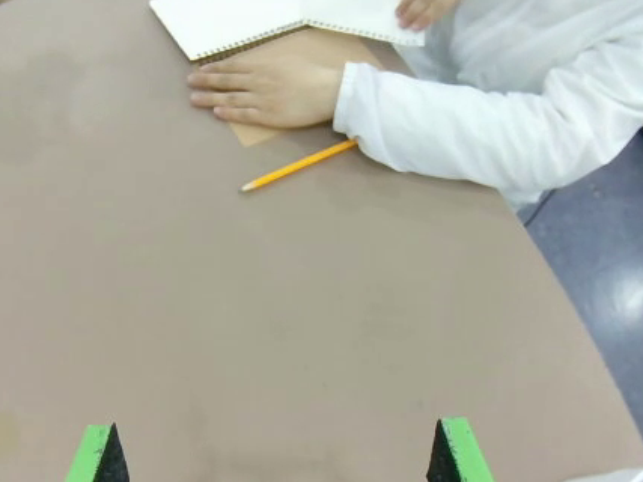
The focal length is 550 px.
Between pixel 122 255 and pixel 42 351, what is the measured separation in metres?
0.12

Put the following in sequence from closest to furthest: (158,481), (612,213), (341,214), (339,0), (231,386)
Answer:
(158,481) < (231,386) < (341,214) < (339,0) < (612,213)

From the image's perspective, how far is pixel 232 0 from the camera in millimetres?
681

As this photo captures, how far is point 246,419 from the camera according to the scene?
0.45 metres

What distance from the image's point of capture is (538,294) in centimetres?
54.2

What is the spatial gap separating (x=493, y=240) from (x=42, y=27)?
63.2 cm

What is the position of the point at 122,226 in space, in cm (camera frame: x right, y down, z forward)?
(-19.7, -1.6, 52.2)

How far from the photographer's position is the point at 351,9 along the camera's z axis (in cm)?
65.0

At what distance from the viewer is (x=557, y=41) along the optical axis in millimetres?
531

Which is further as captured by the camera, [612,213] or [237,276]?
[612,213]

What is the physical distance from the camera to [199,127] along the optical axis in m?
0.58

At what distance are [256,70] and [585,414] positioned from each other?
0.50 meters

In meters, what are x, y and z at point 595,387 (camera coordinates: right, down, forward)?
(0.285, 0.145, 0.503)

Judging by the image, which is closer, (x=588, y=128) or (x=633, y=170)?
(x=588, y=128)

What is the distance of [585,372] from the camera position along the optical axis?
50.9 cm

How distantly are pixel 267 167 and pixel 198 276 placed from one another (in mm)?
140

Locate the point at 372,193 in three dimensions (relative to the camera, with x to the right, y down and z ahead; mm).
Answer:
(54, -50, 571)

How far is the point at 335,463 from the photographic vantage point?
445 millimetres

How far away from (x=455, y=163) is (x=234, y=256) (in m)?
0.24

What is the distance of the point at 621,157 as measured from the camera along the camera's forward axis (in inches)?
72.18

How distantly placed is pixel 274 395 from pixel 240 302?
93 millimetres

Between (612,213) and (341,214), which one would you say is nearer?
(341,214)

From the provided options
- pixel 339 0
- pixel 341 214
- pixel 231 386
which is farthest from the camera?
pixel 339 0
